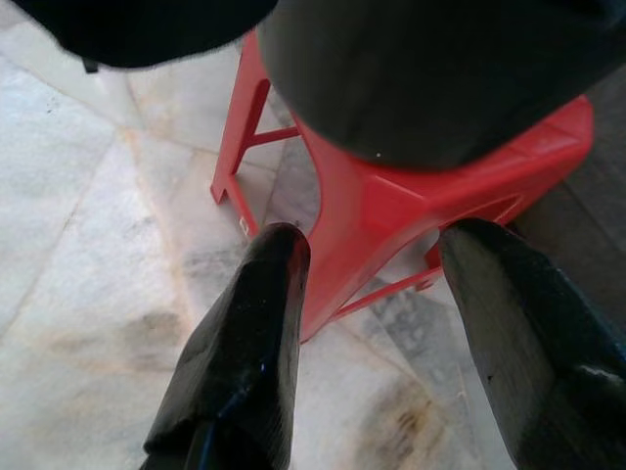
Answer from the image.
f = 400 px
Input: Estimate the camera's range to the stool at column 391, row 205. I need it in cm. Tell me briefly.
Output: Somewhere near 28.8 centimeters.
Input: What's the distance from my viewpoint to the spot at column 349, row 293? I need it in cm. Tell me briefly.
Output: Estimated at 43.0 centimeters.
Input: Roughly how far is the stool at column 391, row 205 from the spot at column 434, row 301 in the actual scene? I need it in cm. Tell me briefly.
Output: approx 51.3 centimeters
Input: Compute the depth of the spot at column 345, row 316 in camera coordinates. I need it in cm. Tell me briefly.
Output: About 69.9 centimeters from the camera.
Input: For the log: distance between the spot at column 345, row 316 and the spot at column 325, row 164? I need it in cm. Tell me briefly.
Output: I'd say 42.7 centimeters.
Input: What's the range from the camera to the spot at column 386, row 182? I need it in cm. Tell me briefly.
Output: 28.0 centimeters or so.
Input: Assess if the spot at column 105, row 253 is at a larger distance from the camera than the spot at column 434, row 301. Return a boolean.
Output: false
